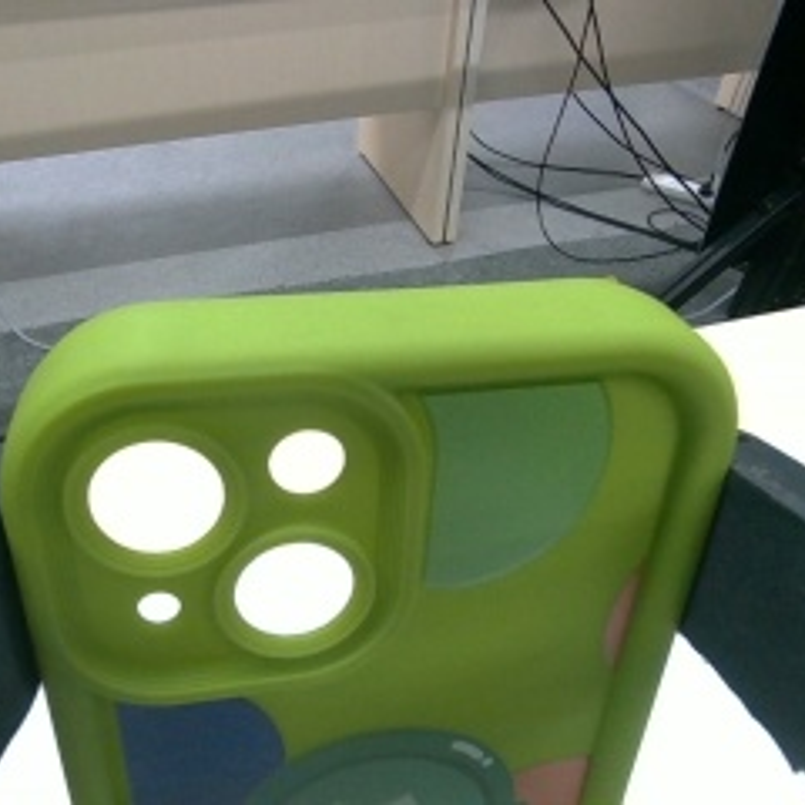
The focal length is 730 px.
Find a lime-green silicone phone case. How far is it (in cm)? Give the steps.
Location: (464, 659)
Endpoints: (11, 541), (702, 541)
Size in the image = 702 - 11 = 691 px
True size ~ 7.3 cm
Depth = focal length * true size / size in the image = 730 * 7.3 / 691 = 7.7 cm
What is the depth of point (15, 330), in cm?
151.2
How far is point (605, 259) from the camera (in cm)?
162.5
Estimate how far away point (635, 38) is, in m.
1.477
